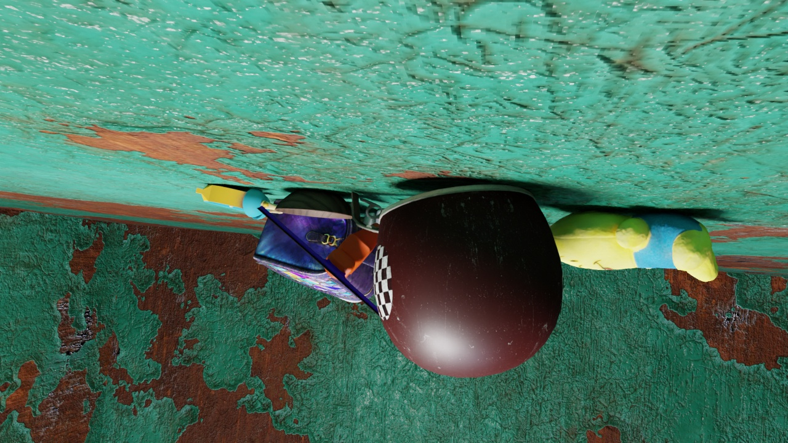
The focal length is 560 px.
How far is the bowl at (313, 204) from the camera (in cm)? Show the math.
Edges: (277, 204), (350, 211)
True span ≈ 11.0 cm
Span in pixels = sqrt((350 - 277)^2 + (211 - 204)^2) = 73 px
Distance = focal length * true span / span in pixels = 560 * 11.0 / 73 = 84.4 cm
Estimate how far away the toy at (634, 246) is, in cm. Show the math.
Edges: (552, 233), (713, 251)
True span ≈ 21.4 cm
Span in pixels = sqrt((713 - 552)^2 + (251 - 233)^2) = 162 px
Distance = focal length * true span / span in pixels = 560 * 21.4 / 162 = 74.0 cm
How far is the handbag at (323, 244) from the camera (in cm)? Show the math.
Edges: (255, 249), (373, 293)
True span ≈ 22.8 cm
Span in pixels = sqrt((373 - 255)^2 + (293 - 249)^2) = 126 px
Distance = focal length * true span / span in pixels = 560 * 22.8 / 126 = 101.3 cm
